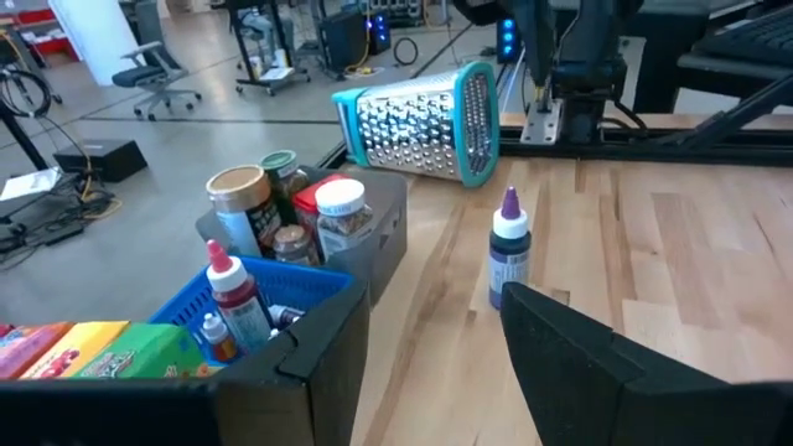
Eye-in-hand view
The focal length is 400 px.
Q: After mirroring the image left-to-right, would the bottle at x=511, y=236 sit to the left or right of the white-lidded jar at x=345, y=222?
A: Left.
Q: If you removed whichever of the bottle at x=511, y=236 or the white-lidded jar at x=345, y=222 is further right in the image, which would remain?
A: The white-lidded jar.
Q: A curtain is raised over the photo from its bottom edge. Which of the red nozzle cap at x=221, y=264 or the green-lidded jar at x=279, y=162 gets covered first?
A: The red nozzle cap.
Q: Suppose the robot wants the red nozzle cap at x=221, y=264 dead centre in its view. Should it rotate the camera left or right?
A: Left.
